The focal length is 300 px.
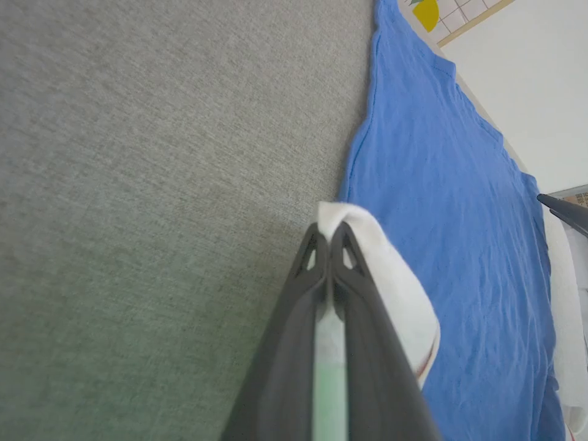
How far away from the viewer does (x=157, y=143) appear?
114 millimetres

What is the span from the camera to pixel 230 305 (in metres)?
0.12

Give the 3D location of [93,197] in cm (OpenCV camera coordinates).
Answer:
(-6.5, -0.8, 10.1)

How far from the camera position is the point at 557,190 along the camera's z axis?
1387 millimetres

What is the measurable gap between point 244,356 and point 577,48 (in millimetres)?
1286

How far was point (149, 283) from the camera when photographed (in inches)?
4.21

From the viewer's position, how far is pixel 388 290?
0.11m

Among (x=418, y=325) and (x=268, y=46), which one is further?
(x=268, y=46)

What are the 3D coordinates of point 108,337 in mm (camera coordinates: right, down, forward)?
(-59, 37, 99)

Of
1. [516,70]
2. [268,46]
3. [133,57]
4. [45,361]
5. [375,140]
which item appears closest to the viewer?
[45,361]

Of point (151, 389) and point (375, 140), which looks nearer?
point (151, 389)

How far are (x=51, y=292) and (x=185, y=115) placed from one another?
0.07 metres

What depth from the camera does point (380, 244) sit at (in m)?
0.10

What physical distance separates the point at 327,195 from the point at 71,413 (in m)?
0.13

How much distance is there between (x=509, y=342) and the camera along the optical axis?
24.6cm

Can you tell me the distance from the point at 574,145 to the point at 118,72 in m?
1.63

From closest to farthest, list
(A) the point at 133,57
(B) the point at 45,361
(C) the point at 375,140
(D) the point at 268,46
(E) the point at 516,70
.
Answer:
1. (B) the point at 45,361
2. (A) the point at 133,57
3. (D) the point at 268,46
4. (C) the point at 375,140
5. (E) the point at 516,70

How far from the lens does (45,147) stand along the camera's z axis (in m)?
0.10

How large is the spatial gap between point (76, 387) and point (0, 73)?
0.324 ft

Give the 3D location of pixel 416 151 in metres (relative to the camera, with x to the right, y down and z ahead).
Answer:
(0.089, -0.051, 0.210)

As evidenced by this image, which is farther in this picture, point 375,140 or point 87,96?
point 375,140

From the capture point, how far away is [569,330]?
0.42 metres
